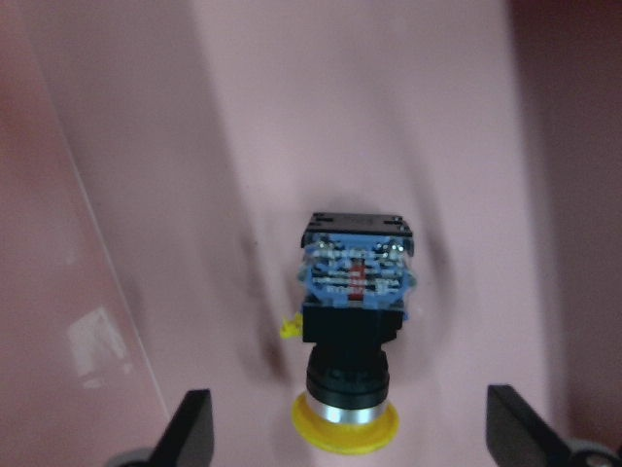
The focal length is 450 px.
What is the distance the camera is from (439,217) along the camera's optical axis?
16.1 cm

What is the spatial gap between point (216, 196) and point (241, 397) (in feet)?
0.28

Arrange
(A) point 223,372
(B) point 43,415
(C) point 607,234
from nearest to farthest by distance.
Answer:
1. (B) point 43,415
2. (C) point 607,234
3. (A) point 223,372

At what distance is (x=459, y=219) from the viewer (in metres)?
0.16

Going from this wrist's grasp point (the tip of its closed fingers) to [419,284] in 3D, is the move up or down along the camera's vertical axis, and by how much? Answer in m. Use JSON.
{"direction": "up", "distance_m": 0.039}

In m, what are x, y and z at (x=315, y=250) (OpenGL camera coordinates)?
(0.001, -0.005, -0.138)

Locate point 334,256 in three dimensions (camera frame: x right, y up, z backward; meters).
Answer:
(0.007, -0.007, -0.138)

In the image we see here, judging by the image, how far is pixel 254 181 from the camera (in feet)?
0.53

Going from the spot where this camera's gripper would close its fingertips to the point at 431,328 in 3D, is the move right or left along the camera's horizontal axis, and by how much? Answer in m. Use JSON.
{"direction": "right", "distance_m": 0.033}

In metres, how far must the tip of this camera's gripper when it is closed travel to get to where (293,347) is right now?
0.03

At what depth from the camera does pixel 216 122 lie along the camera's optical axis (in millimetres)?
158

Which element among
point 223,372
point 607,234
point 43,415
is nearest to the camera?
point 43,415

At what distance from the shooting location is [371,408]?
0.488ft

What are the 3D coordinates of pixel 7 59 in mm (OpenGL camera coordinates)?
(-101, 57, -148)

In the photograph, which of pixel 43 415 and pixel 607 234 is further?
pixel 607 234

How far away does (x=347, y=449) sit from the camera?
0.15m

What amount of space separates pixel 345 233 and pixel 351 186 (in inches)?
1.12

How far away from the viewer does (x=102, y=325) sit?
17.0 centimetres

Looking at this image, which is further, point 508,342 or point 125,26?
point 508,342

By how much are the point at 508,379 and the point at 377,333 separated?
0.07 metres

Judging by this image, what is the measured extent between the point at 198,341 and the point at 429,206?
10.4 cm

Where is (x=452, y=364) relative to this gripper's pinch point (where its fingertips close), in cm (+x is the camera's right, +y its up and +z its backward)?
(4.2, 0.7, -1.6)

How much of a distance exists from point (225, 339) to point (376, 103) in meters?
0.11

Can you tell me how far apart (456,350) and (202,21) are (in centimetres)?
14.9

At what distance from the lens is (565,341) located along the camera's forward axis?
170 millimetres

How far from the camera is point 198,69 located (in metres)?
0.15

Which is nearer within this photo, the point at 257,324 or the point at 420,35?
the point at 420,35
